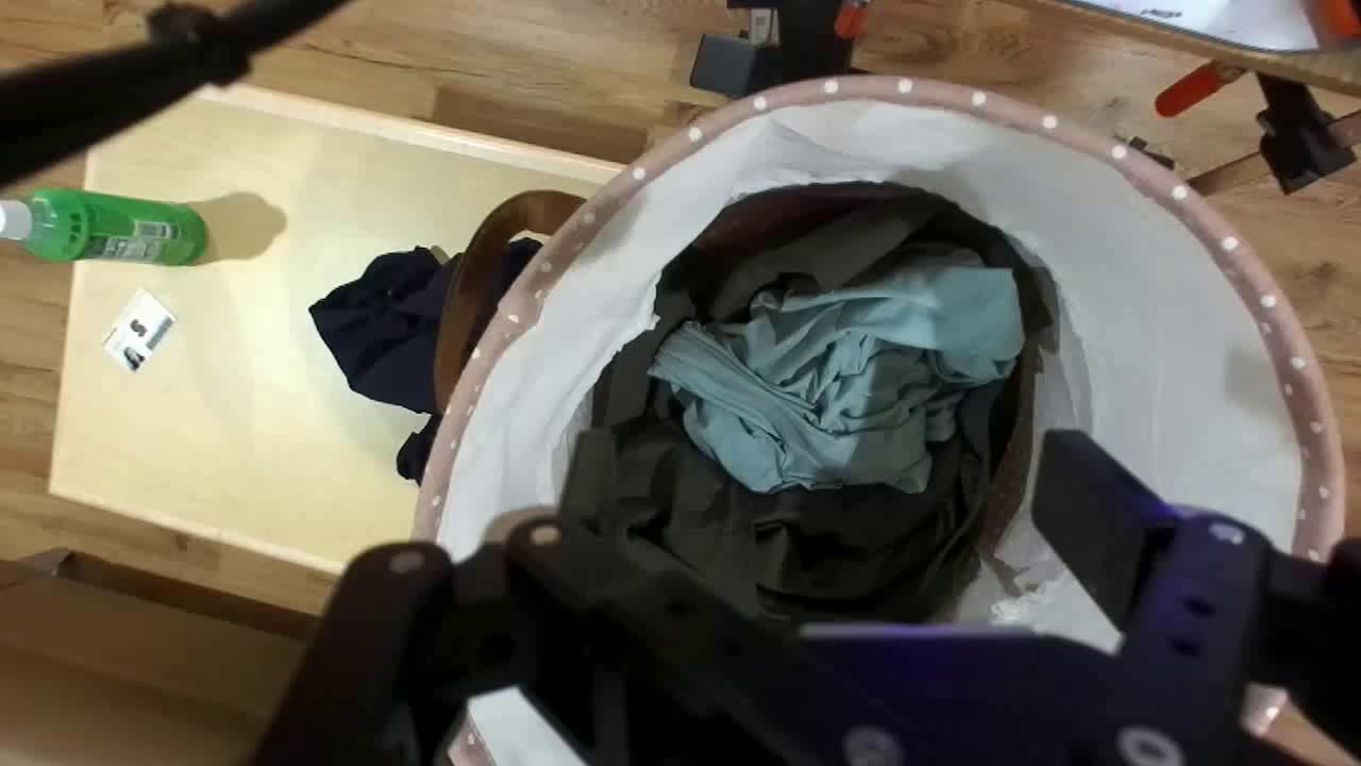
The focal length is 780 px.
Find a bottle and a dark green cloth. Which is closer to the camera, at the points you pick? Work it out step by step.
Bottle: at (118, 228), depth ~ 72.6 cm
Dark green cloth: at (850, 537), depth ~ 57.1 cm
Compare the depths: 57.1 < 72.6
Answer: dark green cloth
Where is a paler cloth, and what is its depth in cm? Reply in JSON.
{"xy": [840, 387], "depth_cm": 56.9}
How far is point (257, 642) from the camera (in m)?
1.251
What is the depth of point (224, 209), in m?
0.824
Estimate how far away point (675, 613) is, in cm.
9.0
